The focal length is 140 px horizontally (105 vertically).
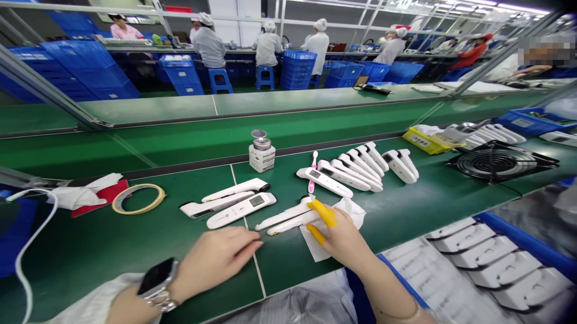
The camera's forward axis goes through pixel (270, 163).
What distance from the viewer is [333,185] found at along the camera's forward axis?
1.147ft

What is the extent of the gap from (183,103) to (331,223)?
90.2 cm

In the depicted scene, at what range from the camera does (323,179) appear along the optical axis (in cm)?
35.6

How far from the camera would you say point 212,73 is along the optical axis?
2.11 metres

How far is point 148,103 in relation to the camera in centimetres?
70.0

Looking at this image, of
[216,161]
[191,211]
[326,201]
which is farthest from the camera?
[216,161]

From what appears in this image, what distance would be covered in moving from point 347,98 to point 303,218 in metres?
1.02

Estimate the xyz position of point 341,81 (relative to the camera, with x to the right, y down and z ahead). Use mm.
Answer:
(1444, -2215, 2861)

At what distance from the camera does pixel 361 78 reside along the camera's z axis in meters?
2.85

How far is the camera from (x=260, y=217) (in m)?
0.31

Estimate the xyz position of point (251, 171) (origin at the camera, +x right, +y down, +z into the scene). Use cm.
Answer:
(-5.6, 3.0, 40.2)

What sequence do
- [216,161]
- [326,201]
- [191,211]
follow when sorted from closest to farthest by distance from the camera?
[191,211], [326,201], [216,161]

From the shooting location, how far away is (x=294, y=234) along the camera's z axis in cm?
28.2

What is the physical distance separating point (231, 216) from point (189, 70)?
281.0 centimetres

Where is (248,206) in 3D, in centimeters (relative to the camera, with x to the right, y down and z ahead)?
(-4.7, 12.0, 29.3)

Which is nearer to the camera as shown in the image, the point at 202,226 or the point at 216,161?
the point at 202,226

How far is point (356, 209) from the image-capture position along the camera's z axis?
0.31 m

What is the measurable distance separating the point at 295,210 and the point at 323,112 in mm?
593

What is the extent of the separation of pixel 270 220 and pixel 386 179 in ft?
1.23

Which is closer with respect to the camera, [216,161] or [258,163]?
[258,163]

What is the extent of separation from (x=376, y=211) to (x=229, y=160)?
418mm

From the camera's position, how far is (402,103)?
0.83 meters
